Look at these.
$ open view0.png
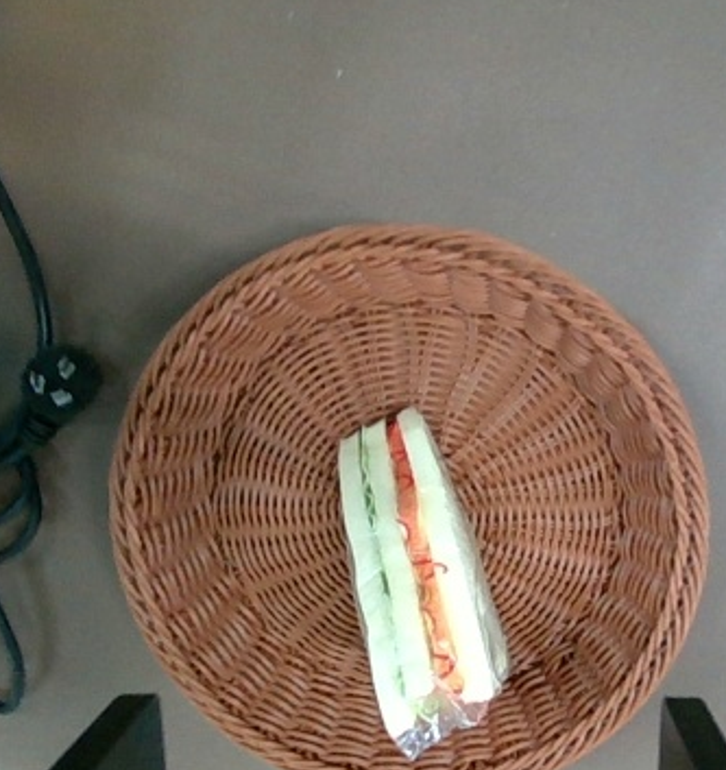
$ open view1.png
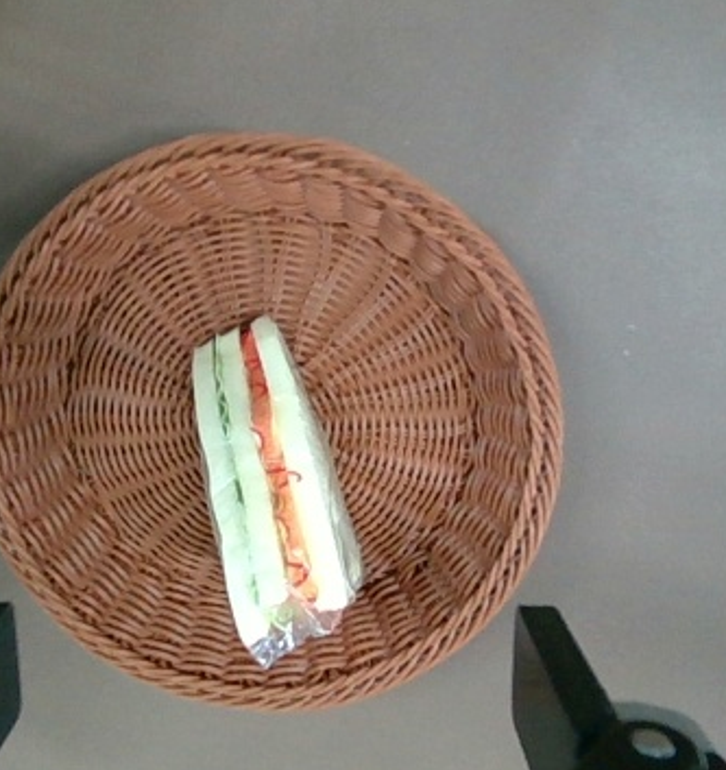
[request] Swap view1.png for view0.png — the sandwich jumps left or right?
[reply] Right
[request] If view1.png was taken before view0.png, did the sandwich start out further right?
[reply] No
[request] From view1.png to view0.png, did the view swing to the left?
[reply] Yes
